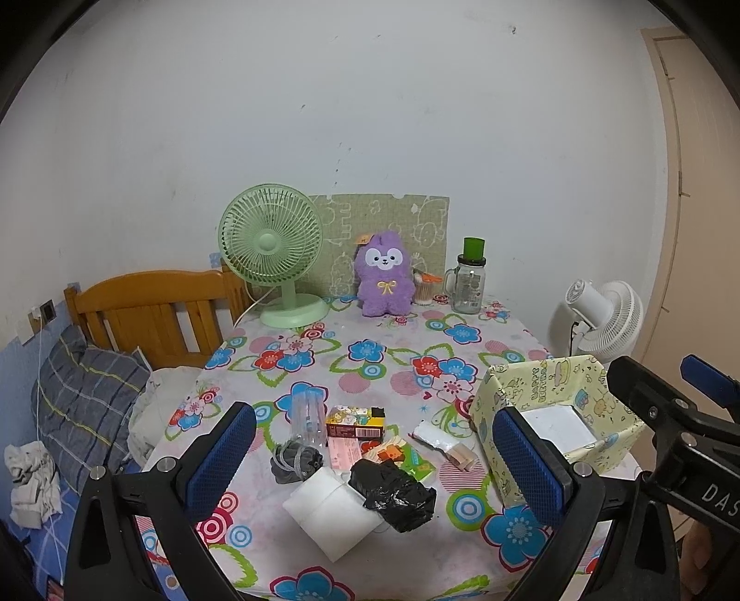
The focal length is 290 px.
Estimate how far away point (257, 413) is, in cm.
39.5
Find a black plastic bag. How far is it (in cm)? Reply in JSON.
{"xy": [391, 493], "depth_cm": 23.7}
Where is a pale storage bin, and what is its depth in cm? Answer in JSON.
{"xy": [571, 380], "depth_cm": 35.0}
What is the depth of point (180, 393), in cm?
53.3
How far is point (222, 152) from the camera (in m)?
0.595
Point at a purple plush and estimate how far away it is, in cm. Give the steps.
Position in the image: (384, 261)
Opposite edges: (359, 276), (411, 271)
Span in the image = √((411 − 359)² + (276 − 271)²) = 52 px
Physical span ≈ 12.9 cm
Distance = focal length × physical span ÷ span in the image = 290 × 12.9 ÷ 52 = 71.9 cm
